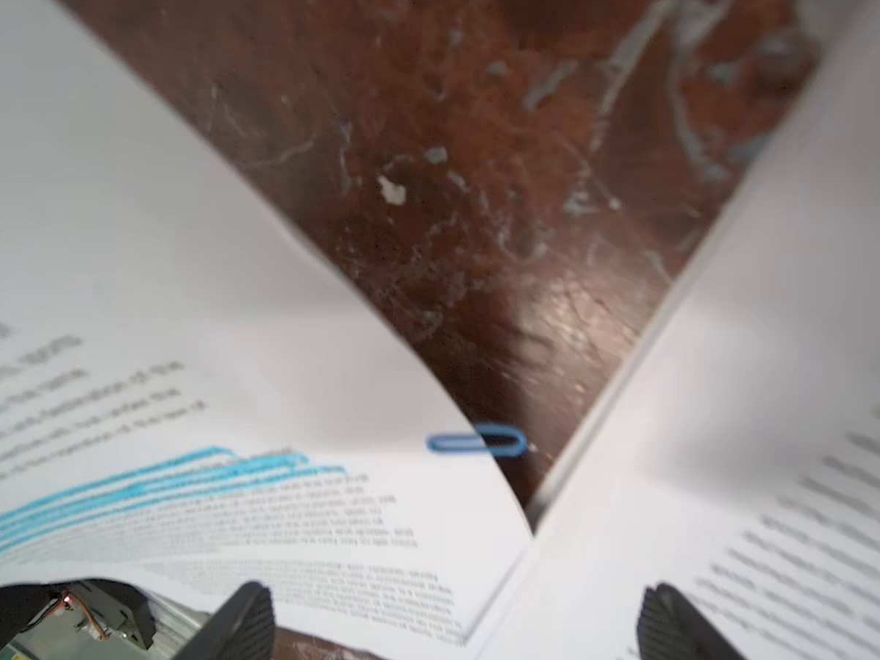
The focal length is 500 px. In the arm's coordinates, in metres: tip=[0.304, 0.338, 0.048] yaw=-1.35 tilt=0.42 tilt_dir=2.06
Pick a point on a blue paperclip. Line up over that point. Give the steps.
Blue paperclip: pixel (476, 444)
Where the gripper would land: (516, 458)
Offset right in the picture ≈ -0.011 m
Offset up in the picture ≈ 0.001 m
Picture right, in the arm's axes = (cos(yaw), sin(yaw)) = (cos(-1.35), sin(-1.35)) = (0.219, -0.976)
Picture up, in the arm's axes = (-sin(yaw), cos(yaw)) = (0.976, 0.219)
Move = offset right × picture right + offset up × picture up = -0.011 × (0.219, -0.976) + 0.001 × (0.976, 0.219) = (-0.001, 0.011) m
Goal = tip + move = (0.304, 0.338) + (-0.001, 0.011) = (0.303, 0.349) m
Distance to move = √((-0.001)² + 0.011²) = 0.011 m
Lined up to begin with (within 0.02 m)? 0.011 < 0.02, so yes
